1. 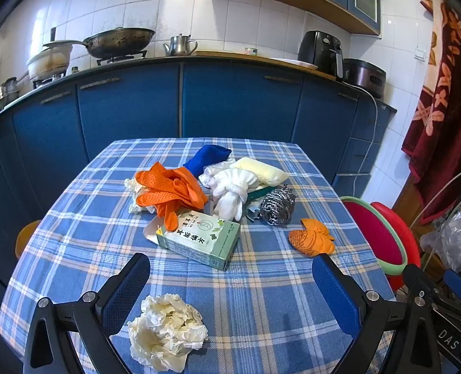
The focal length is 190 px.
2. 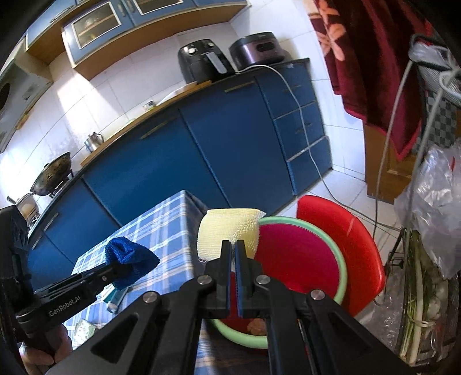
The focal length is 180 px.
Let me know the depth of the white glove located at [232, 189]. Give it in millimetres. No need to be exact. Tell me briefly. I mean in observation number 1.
Close to 253mm.
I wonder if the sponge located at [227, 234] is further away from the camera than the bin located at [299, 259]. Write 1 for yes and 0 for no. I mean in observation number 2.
0
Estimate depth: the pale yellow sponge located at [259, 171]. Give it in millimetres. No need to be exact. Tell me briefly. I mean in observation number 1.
Its depth is about 309mm.
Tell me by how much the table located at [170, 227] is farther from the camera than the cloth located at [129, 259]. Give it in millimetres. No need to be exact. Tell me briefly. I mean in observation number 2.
by 219mm
